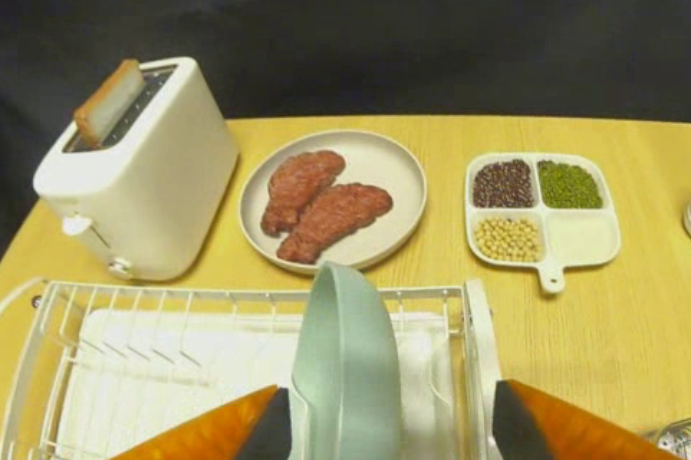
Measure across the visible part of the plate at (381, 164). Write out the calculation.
True size ≈ 20.2 cm
Opposite edges: (238, 209), (426, 193)
Size in the image = √((426 − 238)² + (209 − 193)²) = 189 px
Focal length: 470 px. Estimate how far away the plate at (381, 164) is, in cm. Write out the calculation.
Depth = focal length × true size / size in the image = 470 × 20.2 / 189 = 50.2 cm
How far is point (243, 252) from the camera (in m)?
0.461
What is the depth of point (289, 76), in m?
0.640
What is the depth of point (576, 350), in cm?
36.2
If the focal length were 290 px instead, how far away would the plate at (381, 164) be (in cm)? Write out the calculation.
Depth = focal length × true size / size in the image = 290 × 20.2 / 189 = 31.0 cm
